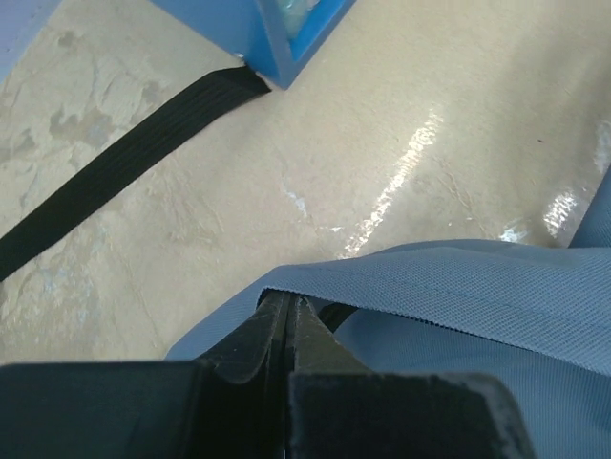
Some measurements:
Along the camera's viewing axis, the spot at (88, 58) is 262 millimeters out.
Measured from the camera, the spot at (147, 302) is 234 millimeters away.
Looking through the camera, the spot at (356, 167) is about 234 millimeters away.
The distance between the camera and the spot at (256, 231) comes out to 234 millimeters.
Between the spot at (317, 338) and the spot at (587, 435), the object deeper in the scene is the spot at (587, 435).
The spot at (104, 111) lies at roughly 256 millimeters from the camera.
